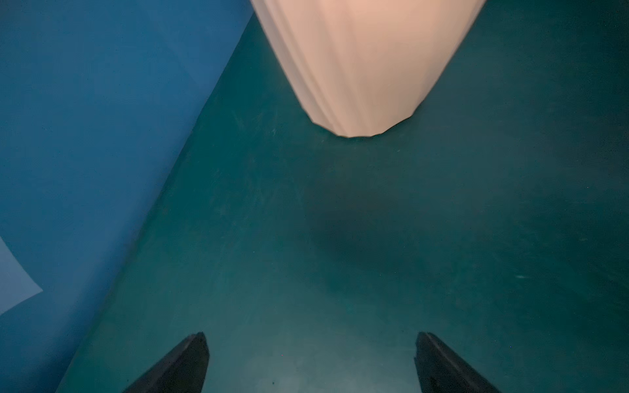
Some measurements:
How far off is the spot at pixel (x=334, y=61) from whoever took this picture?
13.6 cm
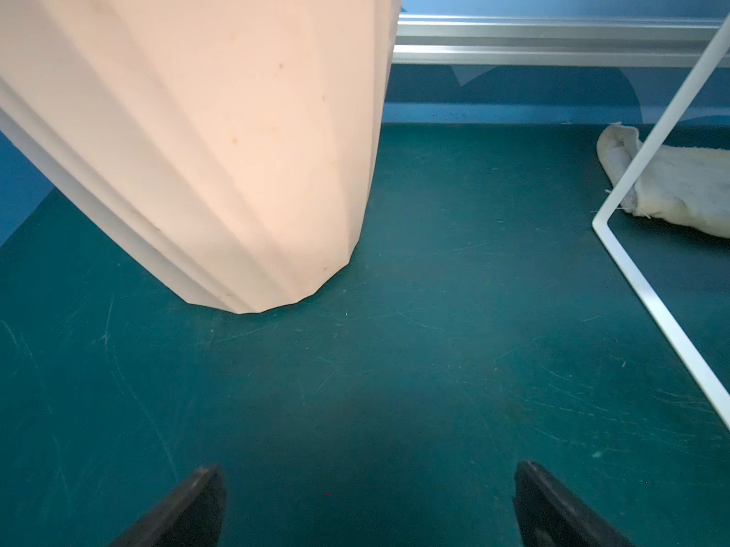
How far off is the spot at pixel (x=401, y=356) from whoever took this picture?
17.0 cm
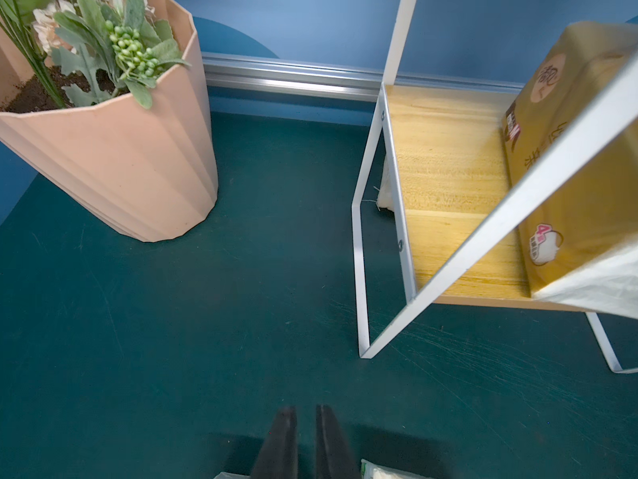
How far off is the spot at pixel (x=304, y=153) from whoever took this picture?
41.7 cm
